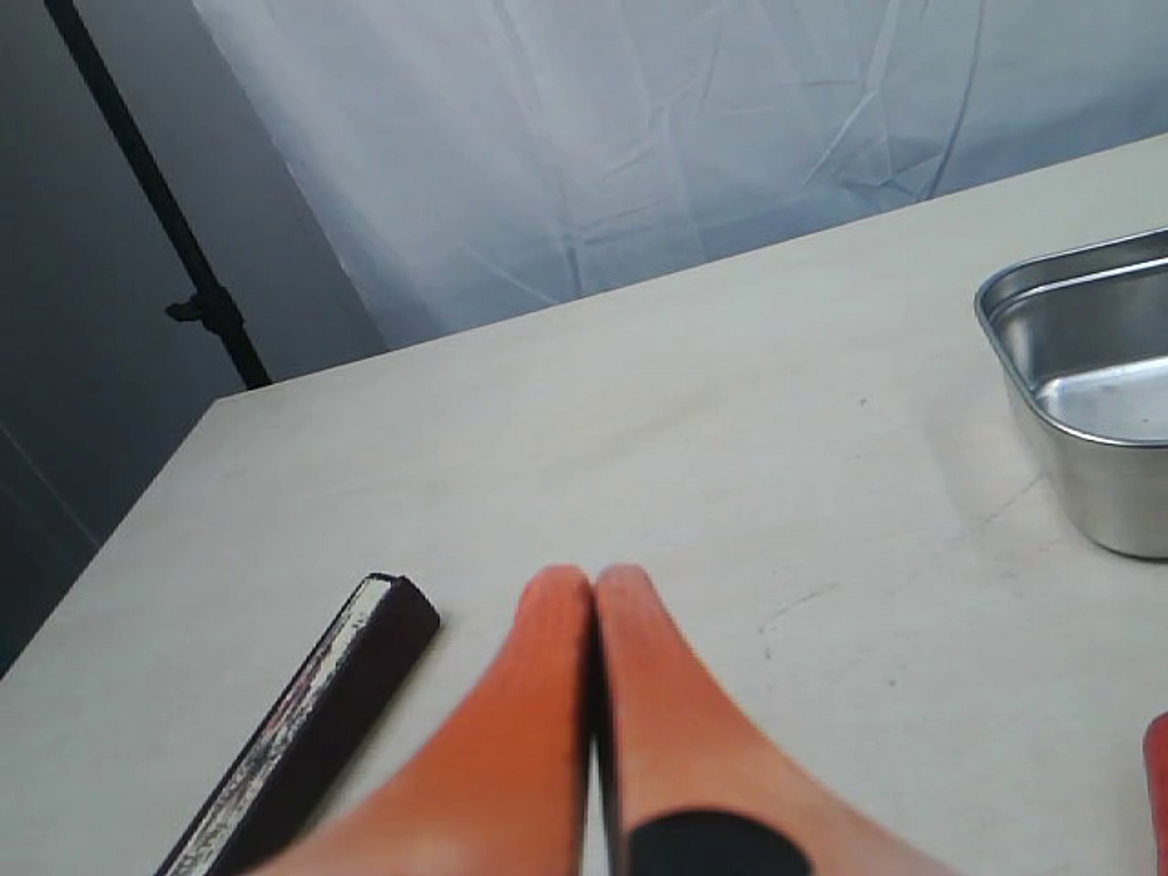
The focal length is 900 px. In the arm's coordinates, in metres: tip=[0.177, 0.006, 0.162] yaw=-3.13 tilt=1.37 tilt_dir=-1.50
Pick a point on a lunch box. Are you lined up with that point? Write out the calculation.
Lunch box: at (1095, 402)
Spot straight below the gripper: below the picture
Gap right in the picture: about 0.189 m
Gap up in the picture: about 0.265 m
Picture right, in the arm's axes = (cos(yaw), sin(yaw)) = (cos(-3.13), sin(-3.13)) = (-1.000, -0.012)
Picture up, in the arm's axes = (-sin(yaw), cos(yaw)) = (0.012, -1.000)
Move = gap right * picture right + gap up * picture up = 0.189 * (-1.000, -0.012) + 0.265 * (0.012, -1.000) = (-0.186, -0.267) m
Goal = tip + move = (0.177, 0.006) + (-0.186, -0.267) = (-0.009, -0.261) m
Distance to move = sqrt((-0.186)^2 + (-0.267)^2) = 0.325 m
Lined up (within 0.02 m)? 0.325 >= 0.02, so no
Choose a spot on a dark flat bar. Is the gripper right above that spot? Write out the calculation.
Dark flat bar: at (311, 721)
Spot straight below the gripper: below the picture
Gap right in the picture: about -0.164 m
Gap up in the picture: about 0.153 m
Picture right, in the arm's axes = (cos(yaw), sin(yaw)) = (cos(-3.13), sin(-3.13)) = (-1.000, -0.012)
Picture up, in the arm's axes = (-sin(yaw), cos(yaw)) = (0.012, -1.000)
Move = gap right * picture right + gap up * picture up = -0.164 * (-1.000, -0.012) + 0.153 * (0.012, -1.000) = (0.166, -0.151) m
Goal = tip + move = (0.177, 0.006) + (0.166, -0.151) = (0.343, -0.145) m
Distance to move = sqrt(0.166^2 + (-0.151)^2) = 0.224 m
Lined up (within 0.02 m)? 0.224 >= 0.02, so no
